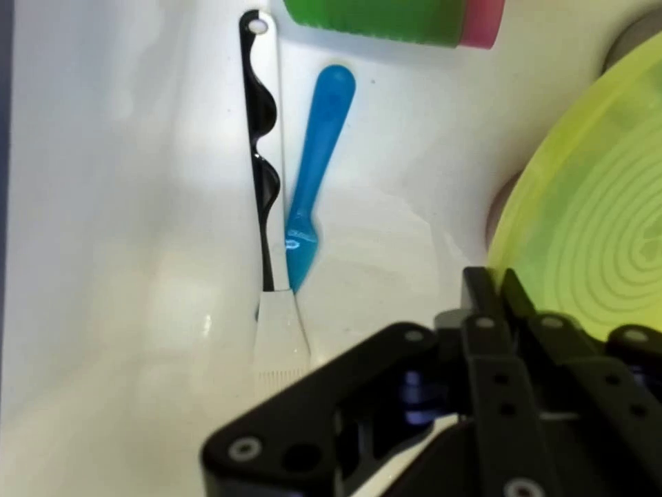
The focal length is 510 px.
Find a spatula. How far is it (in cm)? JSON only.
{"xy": [267, 172], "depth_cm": 30.2}
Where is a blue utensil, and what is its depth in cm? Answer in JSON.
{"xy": [321, 139], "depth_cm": 30.2}
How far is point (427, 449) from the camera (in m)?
0.089
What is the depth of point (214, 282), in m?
0.325
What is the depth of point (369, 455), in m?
0.108
